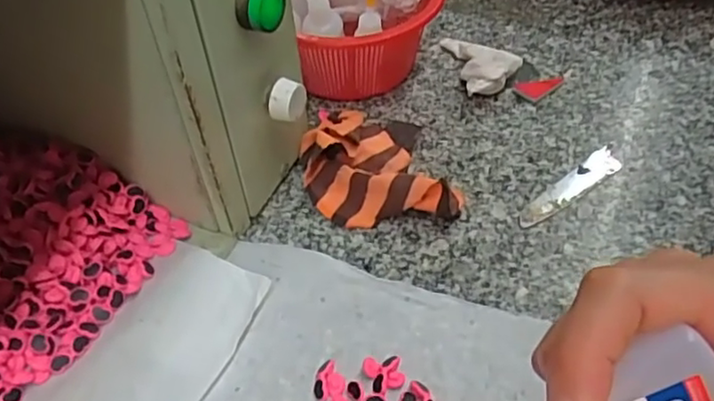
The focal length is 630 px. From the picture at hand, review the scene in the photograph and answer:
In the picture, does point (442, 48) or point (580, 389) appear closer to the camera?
point (580, 389)

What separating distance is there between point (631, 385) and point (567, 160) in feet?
1.019

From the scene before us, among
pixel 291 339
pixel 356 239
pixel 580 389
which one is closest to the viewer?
pixel 580 389

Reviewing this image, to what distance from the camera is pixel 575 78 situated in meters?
0.515

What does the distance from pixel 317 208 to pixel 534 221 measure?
14.4cm

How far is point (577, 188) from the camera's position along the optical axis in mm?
434

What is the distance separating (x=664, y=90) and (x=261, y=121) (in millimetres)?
323

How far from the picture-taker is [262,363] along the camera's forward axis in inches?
13.99

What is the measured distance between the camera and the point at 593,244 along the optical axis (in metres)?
0.402

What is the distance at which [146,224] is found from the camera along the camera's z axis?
0.399 metres

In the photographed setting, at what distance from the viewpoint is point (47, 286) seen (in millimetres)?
357

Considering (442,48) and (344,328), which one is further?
(442,48)

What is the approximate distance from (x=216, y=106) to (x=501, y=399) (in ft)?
0.713

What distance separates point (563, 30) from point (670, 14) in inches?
3.95

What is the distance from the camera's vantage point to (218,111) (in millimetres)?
343

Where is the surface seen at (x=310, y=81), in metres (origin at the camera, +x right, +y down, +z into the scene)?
(-0.037, -0.095, 0.501)

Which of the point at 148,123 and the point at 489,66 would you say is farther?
the point at 489,66

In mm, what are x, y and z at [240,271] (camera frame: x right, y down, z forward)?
(-70, 43, 379)

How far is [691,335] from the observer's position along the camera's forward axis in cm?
16.3

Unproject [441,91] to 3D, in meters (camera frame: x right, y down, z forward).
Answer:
(0.069, -0.088, 0.513)

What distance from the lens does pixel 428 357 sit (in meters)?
0.352

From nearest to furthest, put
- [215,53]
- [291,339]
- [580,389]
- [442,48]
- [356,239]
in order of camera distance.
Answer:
[580,389], [215,53], [291,339], [356,239], [442,48]

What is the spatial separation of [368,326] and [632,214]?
0.632 feet
